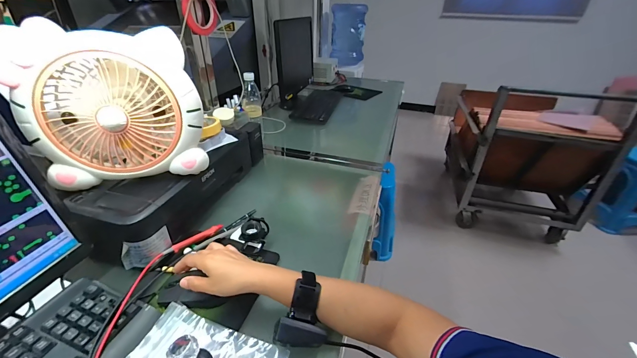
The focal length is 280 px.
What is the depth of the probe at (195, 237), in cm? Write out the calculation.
Edge pixels: (162, 255), (223, 225)
True span ≈ 13.5 cm
Apparent span = √((223 − 162)² + (255 − 225)²) = 68 px
Distance = focal length × true span ÷ apparent span = 280 × 13.5 ÷ 68 = 55.6 cm
